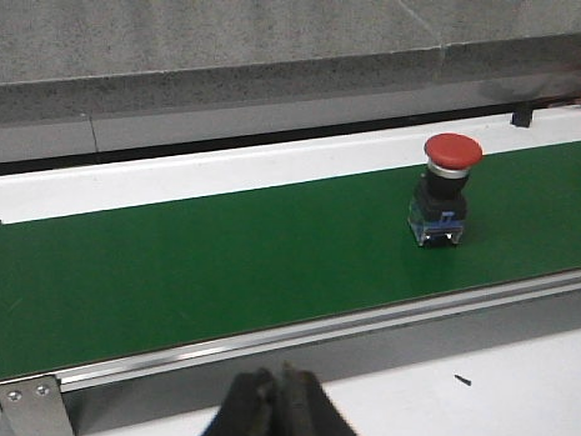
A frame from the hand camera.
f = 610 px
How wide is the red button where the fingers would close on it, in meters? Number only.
0.037

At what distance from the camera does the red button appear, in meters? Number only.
0.407

